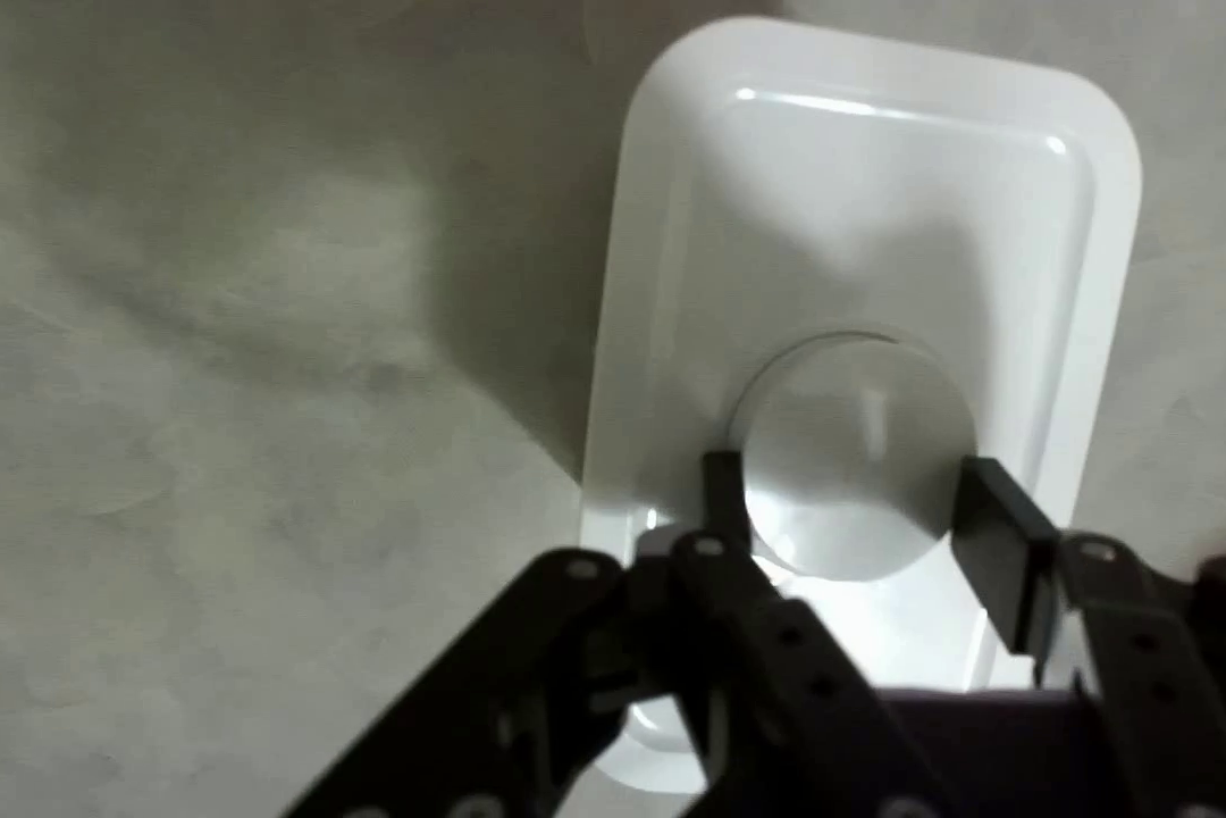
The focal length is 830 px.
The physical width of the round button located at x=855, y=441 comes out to 46 millimeters.
